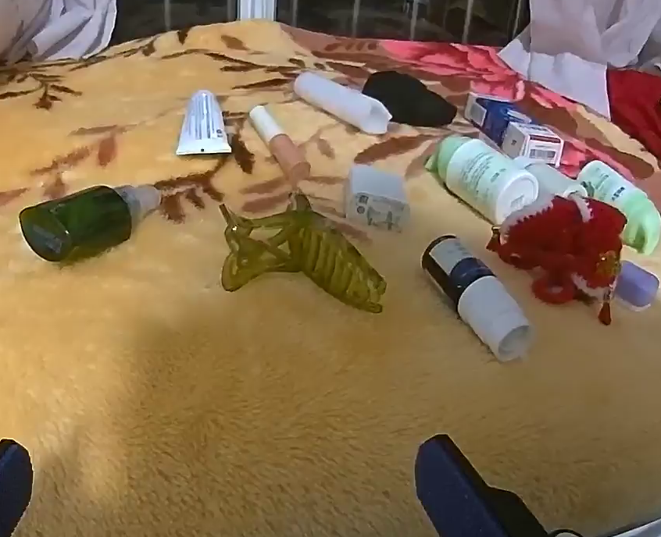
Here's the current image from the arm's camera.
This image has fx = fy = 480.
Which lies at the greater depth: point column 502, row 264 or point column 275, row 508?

point column 502, row 264

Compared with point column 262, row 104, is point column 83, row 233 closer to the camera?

yes

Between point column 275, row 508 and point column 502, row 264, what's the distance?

176 mm

